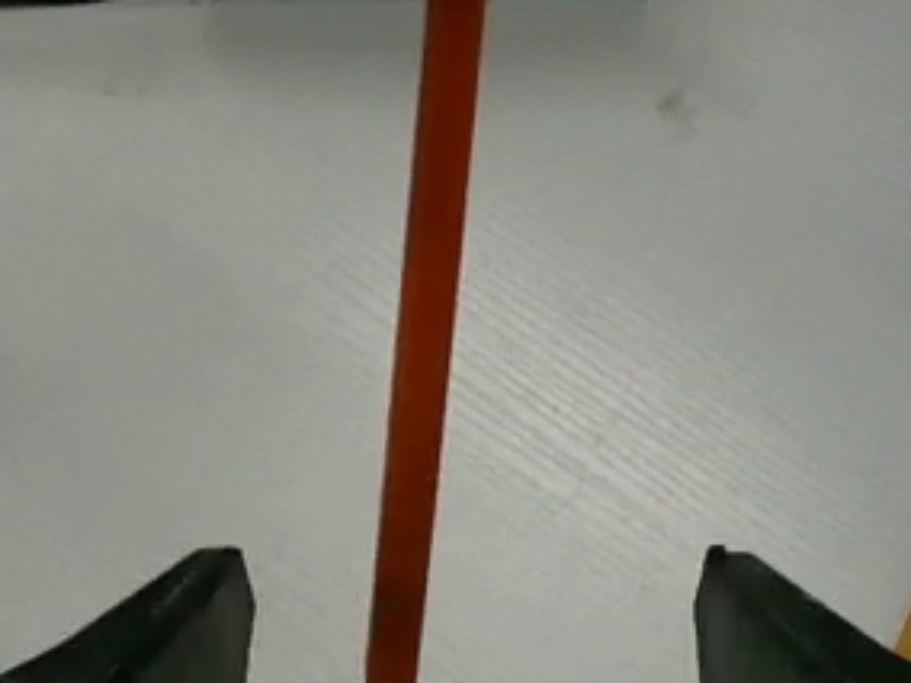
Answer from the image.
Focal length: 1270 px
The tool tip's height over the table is 264 mm.
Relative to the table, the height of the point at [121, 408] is 0 mm.
